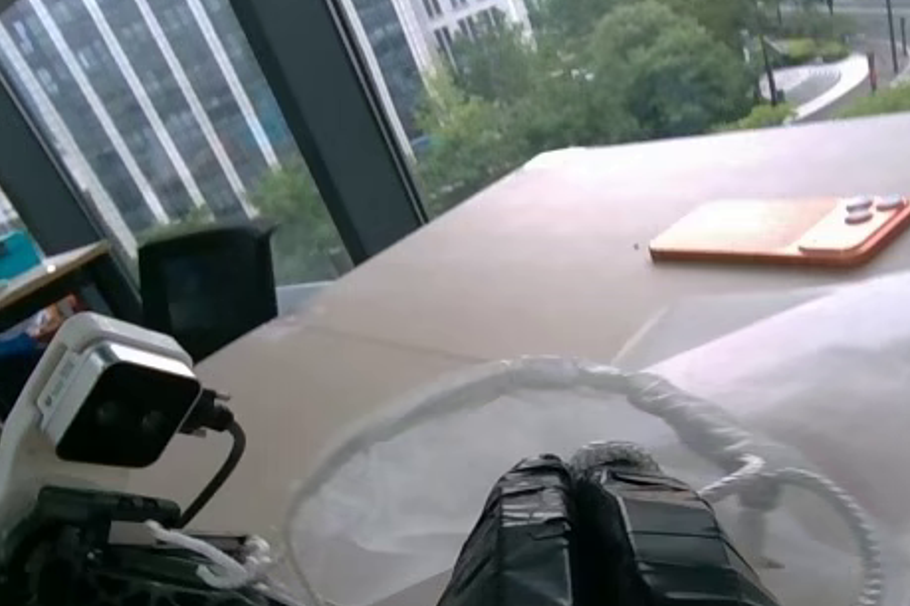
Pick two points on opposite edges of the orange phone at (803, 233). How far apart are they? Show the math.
Physical size ≈ 15.2 cm
Edges: (654, 239), (902, 230)
Apparent size = √((902 - 654)² + (239 - 230)²) = 248 px
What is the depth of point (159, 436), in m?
0.260
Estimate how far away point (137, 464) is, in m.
0.261
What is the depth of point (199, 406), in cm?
30.4
